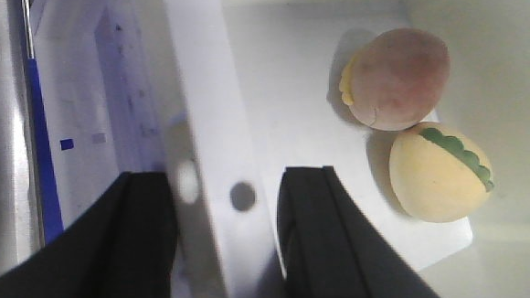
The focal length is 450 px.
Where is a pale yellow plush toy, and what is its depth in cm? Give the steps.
Position in the image: (441, 175)
Opposite edges: (395, 192), (482, 151)
Size in the image = √((482 - 395)² + (192 - 151)²) = 96 px
Real size ≈ 7.1 cm
Distance from the camera = focal length × real size / size in the image = 450 × 7.1 / 96 = 33.3 cm
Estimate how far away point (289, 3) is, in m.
0.390
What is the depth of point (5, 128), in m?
0.317
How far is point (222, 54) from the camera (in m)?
0.098
